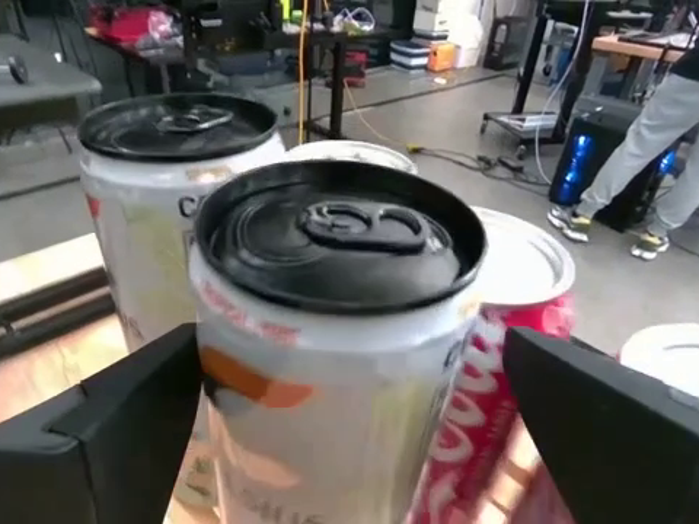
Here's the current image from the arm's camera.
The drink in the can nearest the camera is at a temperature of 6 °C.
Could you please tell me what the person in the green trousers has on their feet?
The trousers are actually grey, and the person is wearing sneakers.
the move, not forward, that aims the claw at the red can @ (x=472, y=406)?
You'd go 0.033 meters to the right and 0.031 meters down.
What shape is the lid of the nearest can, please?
Round
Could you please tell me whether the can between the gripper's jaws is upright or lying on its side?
Upright
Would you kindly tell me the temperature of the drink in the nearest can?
The drink in the nearest can is at 6 °C.
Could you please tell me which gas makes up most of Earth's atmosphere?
Nitrogen
